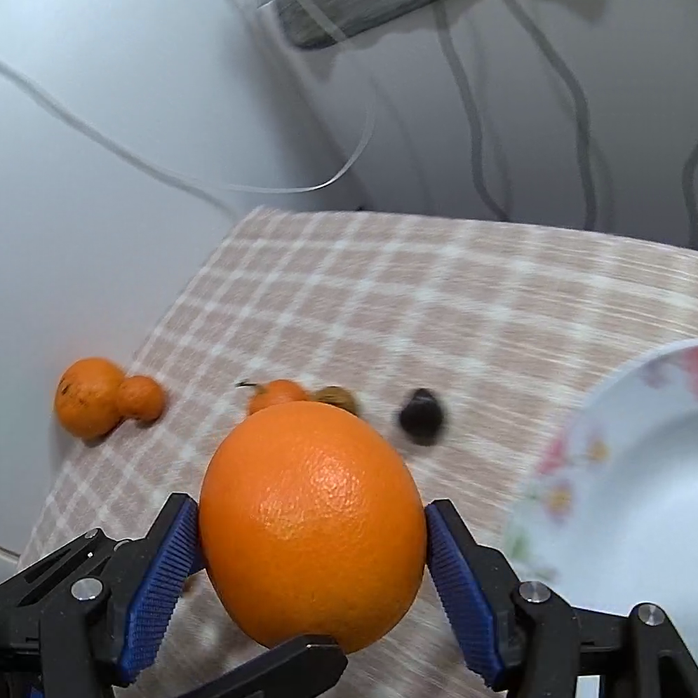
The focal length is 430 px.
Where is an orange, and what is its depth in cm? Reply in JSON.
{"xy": [313, 525], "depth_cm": 9.0}
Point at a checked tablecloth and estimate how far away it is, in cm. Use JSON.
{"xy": [442, 289], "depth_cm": 24.4}
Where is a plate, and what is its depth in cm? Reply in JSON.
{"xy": [673, 372], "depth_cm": 12.3}
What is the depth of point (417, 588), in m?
0.100
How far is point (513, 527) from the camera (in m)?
0.130
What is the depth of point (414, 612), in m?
0.161
